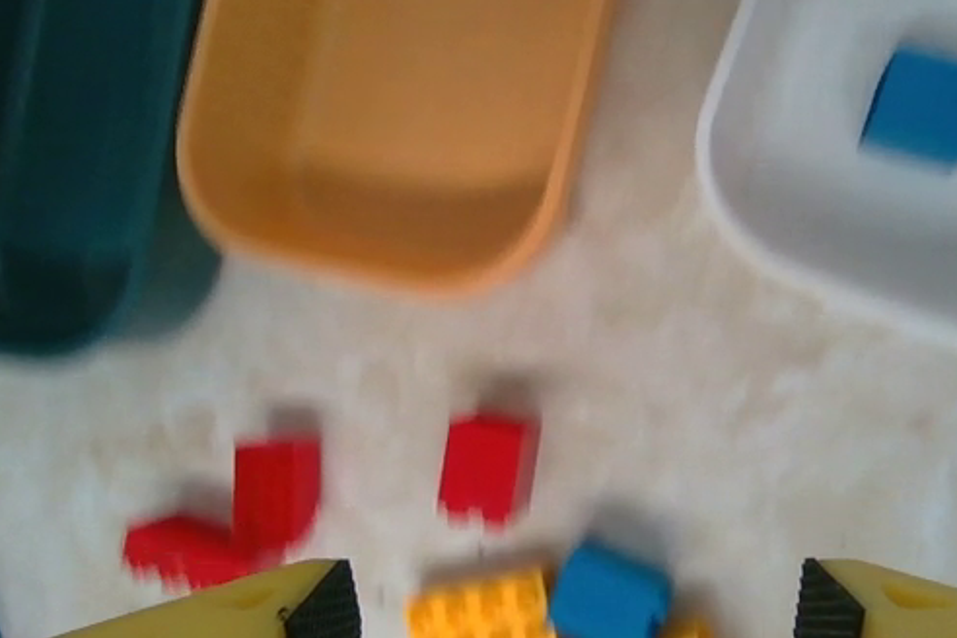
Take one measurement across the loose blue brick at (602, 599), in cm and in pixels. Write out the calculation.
True size ≈ 4.5 cm
Edge pixels: (557, 579), (662, 626)
Size in pixels = √((662 − 557)² + (626 − 579)²) = 115 px
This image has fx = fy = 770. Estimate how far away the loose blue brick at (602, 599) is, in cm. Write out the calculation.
Distance from the camera = focal length × true size ÷ size in pixels = 770 × 4.5 ÷ 115 = 30.1 cm
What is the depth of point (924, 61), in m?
0.282
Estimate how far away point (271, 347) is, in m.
0.368
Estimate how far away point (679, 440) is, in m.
0.325
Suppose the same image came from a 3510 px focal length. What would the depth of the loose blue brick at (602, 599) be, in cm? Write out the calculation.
Distance from the camera = focal length × true size ÷ size in pixels = 3510 × 4.5 ÷ 115 = 137.3 cm
